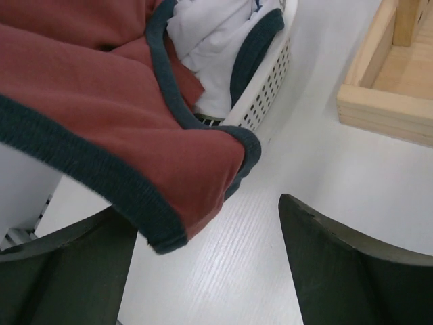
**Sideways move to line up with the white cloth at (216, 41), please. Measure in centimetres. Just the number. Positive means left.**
-0.5

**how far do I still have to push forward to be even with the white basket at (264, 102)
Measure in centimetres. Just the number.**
15.6

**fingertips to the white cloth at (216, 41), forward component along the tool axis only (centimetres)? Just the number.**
15.2

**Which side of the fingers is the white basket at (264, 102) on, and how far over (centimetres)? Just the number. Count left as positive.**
-5.6

